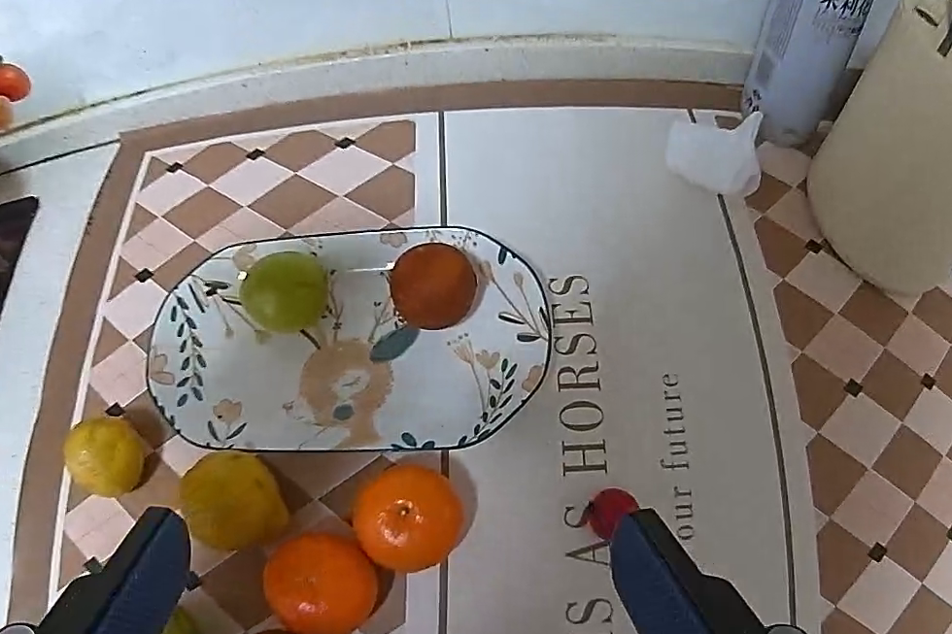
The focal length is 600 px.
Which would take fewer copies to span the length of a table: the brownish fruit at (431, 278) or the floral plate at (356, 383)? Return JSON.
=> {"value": "the floral plate"}
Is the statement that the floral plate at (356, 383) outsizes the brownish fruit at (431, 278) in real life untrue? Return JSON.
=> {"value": "no"}
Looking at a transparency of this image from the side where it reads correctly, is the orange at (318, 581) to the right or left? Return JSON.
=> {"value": "left"}
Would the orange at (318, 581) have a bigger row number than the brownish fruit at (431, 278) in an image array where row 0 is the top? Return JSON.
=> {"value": "yes"}
